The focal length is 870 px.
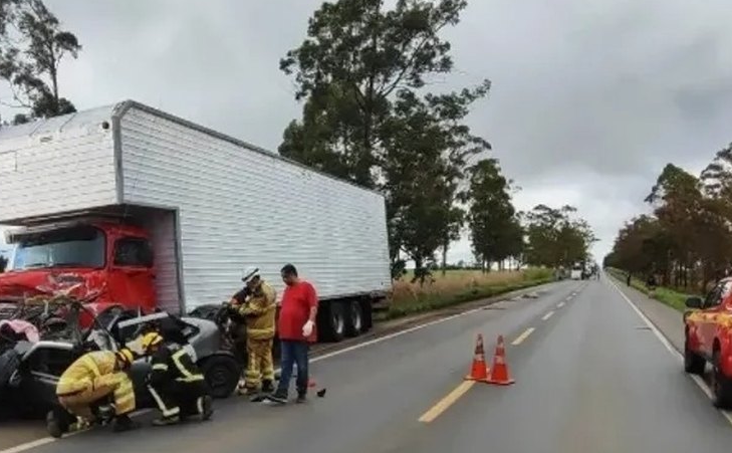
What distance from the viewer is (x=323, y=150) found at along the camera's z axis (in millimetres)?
37082

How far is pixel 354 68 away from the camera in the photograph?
38.4m

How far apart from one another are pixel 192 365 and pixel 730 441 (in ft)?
19.1

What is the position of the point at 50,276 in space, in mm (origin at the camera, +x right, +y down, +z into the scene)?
(-4318, 687, 12002)

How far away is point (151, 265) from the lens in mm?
13654

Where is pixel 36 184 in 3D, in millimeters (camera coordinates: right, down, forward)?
(-5003, -641, 13299)

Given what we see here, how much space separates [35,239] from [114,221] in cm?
120

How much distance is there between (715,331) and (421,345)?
9070 mm

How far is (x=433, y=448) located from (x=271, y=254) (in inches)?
397

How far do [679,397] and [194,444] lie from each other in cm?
687

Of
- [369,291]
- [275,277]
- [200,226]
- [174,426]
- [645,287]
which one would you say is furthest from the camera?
[645,287]

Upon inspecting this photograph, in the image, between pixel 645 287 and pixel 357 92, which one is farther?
pixel 645 287

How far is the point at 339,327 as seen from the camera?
21975 millimetres

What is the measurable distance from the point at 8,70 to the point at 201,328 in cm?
2162

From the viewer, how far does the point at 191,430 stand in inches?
364

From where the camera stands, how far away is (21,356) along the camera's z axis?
9.69 metres

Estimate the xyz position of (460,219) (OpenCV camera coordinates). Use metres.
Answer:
(4.36, -0.33, 40.23)

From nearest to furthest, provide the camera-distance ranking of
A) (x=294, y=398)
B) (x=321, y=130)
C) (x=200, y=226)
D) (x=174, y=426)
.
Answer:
1. (x=174, y=426)
2. (x=294, y=398)
3. (x=200, y=226)
4. (x=321, y=130)

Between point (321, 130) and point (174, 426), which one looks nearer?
point (174, 426)

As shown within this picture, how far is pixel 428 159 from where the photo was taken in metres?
37.8

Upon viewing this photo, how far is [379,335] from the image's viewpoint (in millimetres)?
22921

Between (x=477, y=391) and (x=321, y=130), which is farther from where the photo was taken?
(x=321, y=130)

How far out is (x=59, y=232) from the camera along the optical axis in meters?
13.2
